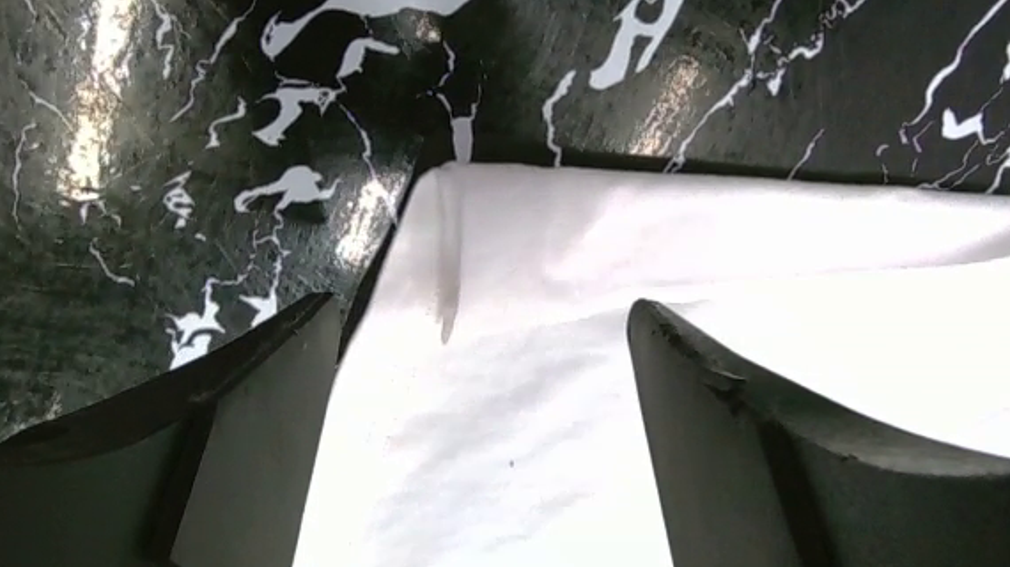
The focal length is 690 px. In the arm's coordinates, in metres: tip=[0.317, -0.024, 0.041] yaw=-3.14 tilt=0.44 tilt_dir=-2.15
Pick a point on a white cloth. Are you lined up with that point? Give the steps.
White cloth: at (482, 498)
Spot straight below the gripper: (461, 268)
Gap right in the picture ~ 0.009 m
Gap up in the picture ~ -0.099 m
Picture right, in the arm's axes = (cos(yaw), sin(yaw)) = (cos(-3.14), sin(-3.14)) = (-1.000, -0.002)
Picture up, in the arm's axes = (-sin(yaw), cos(yaw)) = (0.002, -1.000)
Move = gap right * picture right + gap up * picture up = 0.009 * (-1.000, -0.002) + (-0.099) * (0.002, -1.000) = (-0.009, 0.099) m
New position = tip + move = (0.317, -0.024) + (-0.009, 0.099) = (0.308, 0.075) m
Length of the move = sqrt((-0.009)**2 + 0.099**2) = 0.099 m
Lined up (within 0.02 m)? 0.099 >= 0.02, so no
